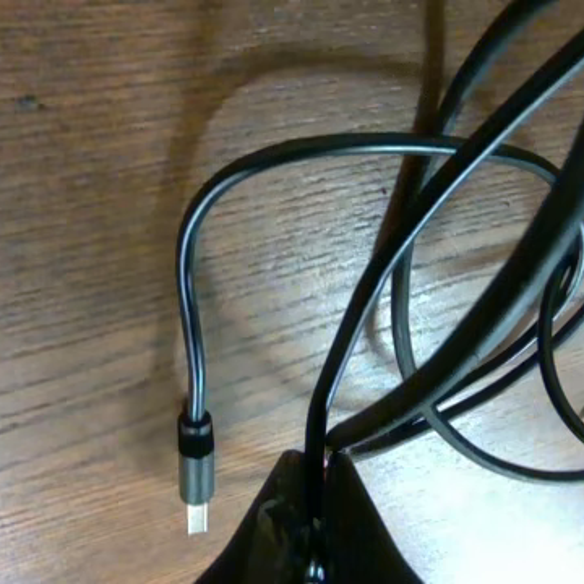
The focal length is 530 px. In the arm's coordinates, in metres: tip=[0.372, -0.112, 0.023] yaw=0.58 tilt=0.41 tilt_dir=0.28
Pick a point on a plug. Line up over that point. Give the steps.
Plug: pixel (193, 430)
Spot straight below the gripper: (265, 363)
Gap right in the image ≈ -0.019 m
Gap up in the image ≈ -0.011 m
Image right, in the arm's axes = (cos(yaw), sin(yaw)) = (cos(0.58), sin(0.58)) = (0.836, 0.548)
Image up, in the arm's axes = (-sin(yaw), cos(yaw)) = (-0.548, 0.836)
Move = gap right × image right + gap up × image up = -0.019 × (0.836, 0.548) + (-0.011) × (-0.548, 0.836) = (-0.010, -0.020) m
Goal = tip + move = (0.372, -0.112) + (-0.010, -0.020) = (0.362, -0.132) m
Length of the move = √((-0.010)² + (-0.020)²) = 0.022 m
Already lined up (within 0.02 m)? 0.022 ≥ 0.02, so no
